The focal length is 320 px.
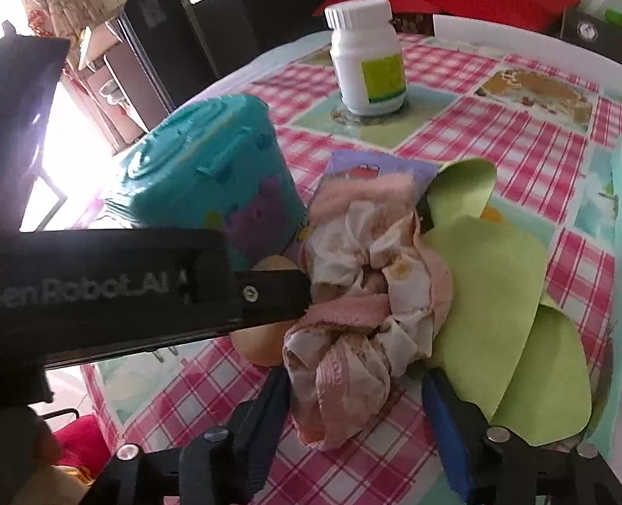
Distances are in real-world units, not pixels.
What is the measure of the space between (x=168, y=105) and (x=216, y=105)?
0.675m

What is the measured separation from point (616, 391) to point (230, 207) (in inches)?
6.57

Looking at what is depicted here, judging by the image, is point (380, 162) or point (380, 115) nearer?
point (380, 162)

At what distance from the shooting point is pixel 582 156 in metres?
0.163

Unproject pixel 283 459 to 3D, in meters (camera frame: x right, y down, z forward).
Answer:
(-0.014, 0.085, 0.110)

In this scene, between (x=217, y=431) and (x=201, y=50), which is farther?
(x=201, y=50)

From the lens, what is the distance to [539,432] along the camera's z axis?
3.03 inches

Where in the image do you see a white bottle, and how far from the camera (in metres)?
(369, 59), 0.209 metres

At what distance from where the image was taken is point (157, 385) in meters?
0.150

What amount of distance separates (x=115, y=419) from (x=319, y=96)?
32.9cm

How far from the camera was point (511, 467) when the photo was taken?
0.163 ft

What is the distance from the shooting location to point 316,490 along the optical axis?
0.099m

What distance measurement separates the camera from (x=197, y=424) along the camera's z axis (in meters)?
0.129

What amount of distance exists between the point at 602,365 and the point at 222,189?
18.0cm

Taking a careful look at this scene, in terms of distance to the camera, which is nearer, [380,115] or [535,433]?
[535,433]

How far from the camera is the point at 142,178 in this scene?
11.6 cm

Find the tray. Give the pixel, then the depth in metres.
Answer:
[620,248], 0.101 metres

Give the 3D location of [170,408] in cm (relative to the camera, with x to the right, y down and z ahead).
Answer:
(-7.6, 7.8, 13.8)

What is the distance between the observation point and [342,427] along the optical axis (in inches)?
3.87

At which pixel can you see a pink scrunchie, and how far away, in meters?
(369, 289), 0.111 meters
